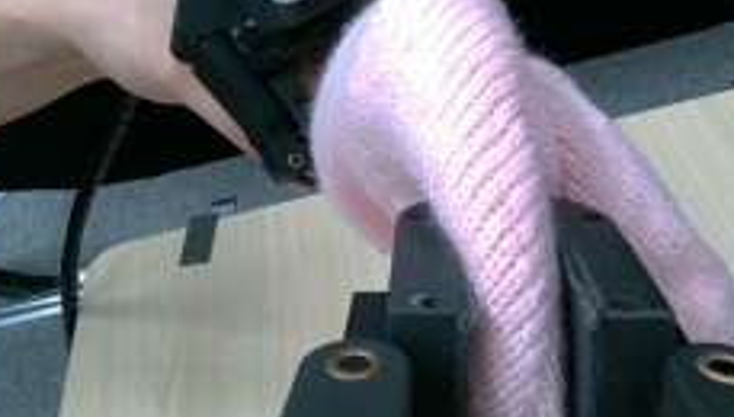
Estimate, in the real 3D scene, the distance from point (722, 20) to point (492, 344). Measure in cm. 137.1 cm
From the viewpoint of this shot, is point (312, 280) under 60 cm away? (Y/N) Y
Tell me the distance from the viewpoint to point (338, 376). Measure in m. 0.070 m
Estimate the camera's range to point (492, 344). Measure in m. 0.084 m
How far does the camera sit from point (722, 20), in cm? 123.6 cm
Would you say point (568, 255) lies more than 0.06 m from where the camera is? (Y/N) Y
